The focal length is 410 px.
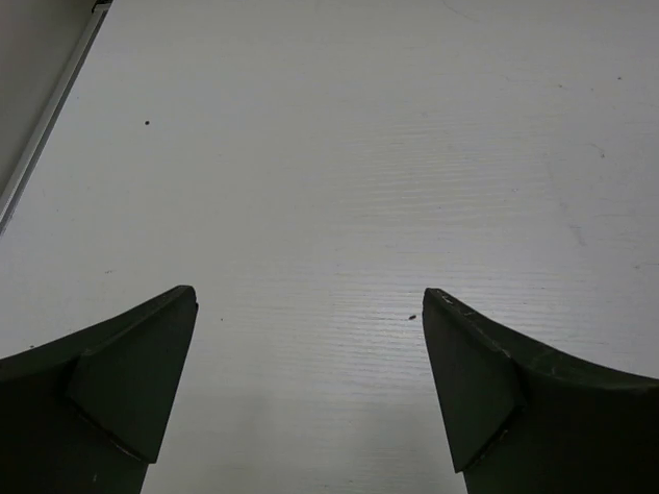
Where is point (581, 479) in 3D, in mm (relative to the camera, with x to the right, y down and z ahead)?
(39, 36, 63)

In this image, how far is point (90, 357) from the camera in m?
0.082

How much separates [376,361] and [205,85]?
248 millimetres

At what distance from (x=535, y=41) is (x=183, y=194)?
0.892 feet

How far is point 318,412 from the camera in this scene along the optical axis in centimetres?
20.1

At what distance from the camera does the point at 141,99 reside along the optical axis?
323 mm

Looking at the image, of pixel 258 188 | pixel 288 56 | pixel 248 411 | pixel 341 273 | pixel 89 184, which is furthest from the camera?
pixel 288 56

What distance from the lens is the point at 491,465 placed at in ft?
0.292

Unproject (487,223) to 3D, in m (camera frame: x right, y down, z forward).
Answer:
(0.090, -0.013, 0.235)

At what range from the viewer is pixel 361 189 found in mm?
257

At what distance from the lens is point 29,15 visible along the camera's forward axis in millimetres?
387

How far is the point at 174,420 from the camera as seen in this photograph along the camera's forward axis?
20.8 cm

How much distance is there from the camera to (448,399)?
0.394 ft

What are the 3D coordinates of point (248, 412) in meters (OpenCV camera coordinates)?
(-0.041, 0.084, 0.205)

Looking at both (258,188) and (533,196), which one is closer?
(533,196)

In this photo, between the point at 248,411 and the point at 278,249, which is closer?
the point at 248,411

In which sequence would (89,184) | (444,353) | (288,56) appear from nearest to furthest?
(444,353)
(89,184)
(288,56)

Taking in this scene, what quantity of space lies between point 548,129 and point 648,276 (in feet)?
0.343

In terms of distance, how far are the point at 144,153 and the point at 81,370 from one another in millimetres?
251

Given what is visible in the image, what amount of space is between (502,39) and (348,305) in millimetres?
231

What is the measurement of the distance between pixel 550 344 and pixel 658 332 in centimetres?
5.0

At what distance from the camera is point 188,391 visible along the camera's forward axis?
214 mm

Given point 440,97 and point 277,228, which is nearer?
point 277,228
